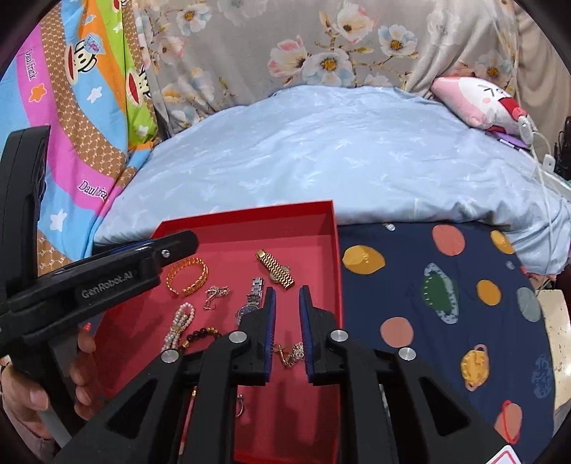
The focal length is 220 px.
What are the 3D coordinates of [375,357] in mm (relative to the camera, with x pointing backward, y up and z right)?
(-68, -43, 33)

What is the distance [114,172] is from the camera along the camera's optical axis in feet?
1.540

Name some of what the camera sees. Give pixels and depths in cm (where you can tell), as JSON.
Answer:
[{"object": "small gold-and-silver chain", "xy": [293, 354]}, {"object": "planet-print cloth", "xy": [428, 292], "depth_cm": 18.0}]

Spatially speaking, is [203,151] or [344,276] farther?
[203,151]

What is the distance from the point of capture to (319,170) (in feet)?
1.077

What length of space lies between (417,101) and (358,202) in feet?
2.569

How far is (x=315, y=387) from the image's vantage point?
14.5 centimetres

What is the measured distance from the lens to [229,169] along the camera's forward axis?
1.290ft

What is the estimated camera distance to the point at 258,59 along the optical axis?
2.288ft

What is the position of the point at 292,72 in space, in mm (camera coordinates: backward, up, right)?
(-745, 714, 24)

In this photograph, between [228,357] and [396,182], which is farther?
[396,182]

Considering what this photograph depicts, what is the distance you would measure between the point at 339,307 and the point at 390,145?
366 millimetres

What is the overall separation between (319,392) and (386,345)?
0.067 m

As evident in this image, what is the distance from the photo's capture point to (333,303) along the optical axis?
0.650 feet

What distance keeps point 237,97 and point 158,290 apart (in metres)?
0.947

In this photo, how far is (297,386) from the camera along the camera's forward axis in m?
0.149

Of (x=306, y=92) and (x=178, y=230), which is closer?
(x=178, y=230)

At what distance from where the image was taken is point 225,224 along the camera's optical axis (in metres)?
0.273
